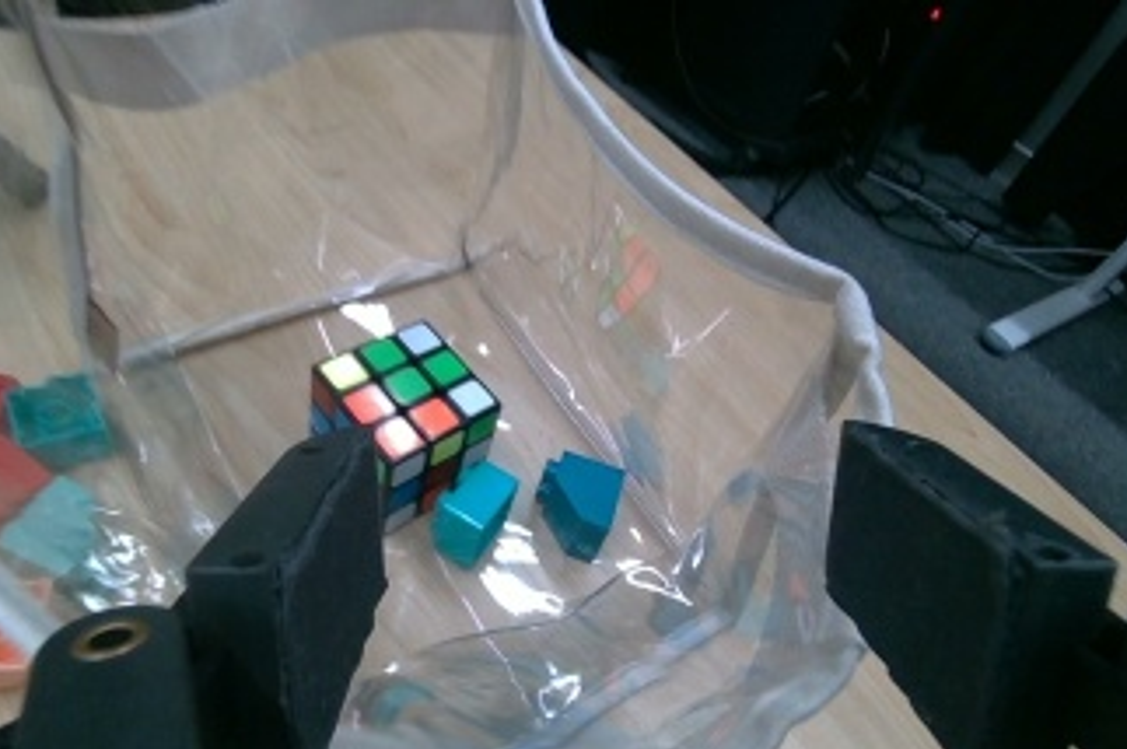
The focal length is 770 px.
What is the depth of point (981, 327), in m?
1.613
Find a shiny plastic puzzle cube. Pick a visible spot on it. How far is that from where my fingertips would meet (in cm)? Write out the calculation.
Where the fingertips would meet: at (601, 465), depth ≈ 11.2 cm
Shiny plastic puzzle cube: at (400, 386), depth ≈ 30.1 cm
Ahead = object depth - fingertip depth = 30.1 - 11.2 = 18.9 cm
Right of the fingertips ≈ -6.4 cm
Down from the fingertips ≈ -2.0 cm
Distance = √(ahead² + right² + down²) = √(18.9² + (-6.4)² + (-2.0)²) = 20.1 cm
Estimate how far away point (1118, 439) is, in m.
1.479
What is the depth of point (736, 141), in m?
1.745
